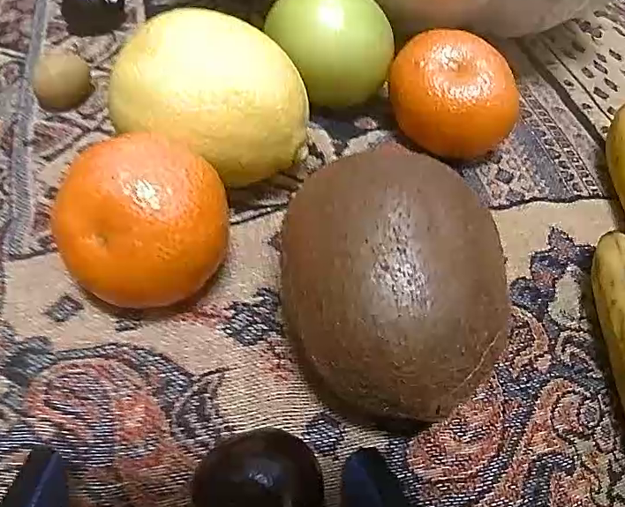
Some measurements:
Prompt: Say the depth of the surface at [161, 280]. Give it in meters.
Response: Roughly 0.126 meters from the viewpoint.

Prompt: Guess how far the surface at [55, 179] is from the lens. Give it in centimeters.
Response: Roughly 16.8 centimeters.

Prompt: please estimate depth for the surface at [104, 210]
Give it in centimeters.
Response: It's about 11.9 centimeters away.

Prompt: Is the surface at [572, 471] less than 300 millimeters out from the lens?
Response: Yes.

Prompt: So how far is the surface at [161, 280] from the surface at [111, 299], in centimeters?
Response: roughly 1.5 centimeters

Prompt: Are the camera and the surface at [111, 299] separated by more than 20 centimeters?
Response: No.

